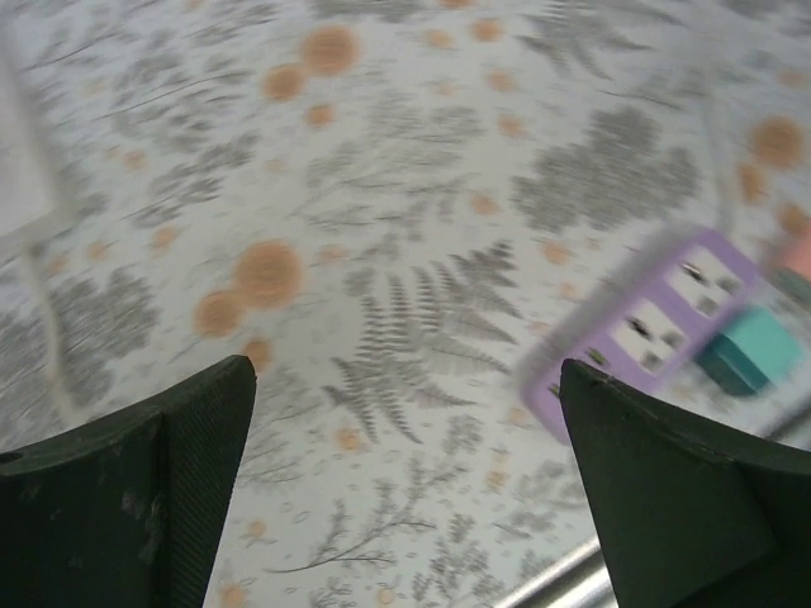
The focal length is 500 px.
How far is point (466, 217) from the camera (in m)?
0.340
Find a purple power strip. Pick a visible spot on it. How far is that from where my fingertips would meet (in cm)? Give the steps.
Where the fingertips would meet: pixel (404, 367), depth: about 14.9 cm
Purple power strip: pixel (688, 298), depth: about 29.8 cm
Forward = object depth - fingertip depth = 29.8 - 14.9 = 14.9 cm
Right of the fingertips: about 17.3 cm
Down from the fingertips: about -2.3 cm
Straight-line distance = sqrt(forward^2 + right^2 + down^2) = sqrt(14.9^2 + 17.3^2 + (-2.3)^2) = 22.9 cm
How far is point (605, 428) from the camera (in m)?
0.113
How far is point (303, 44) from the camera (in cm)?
36.5
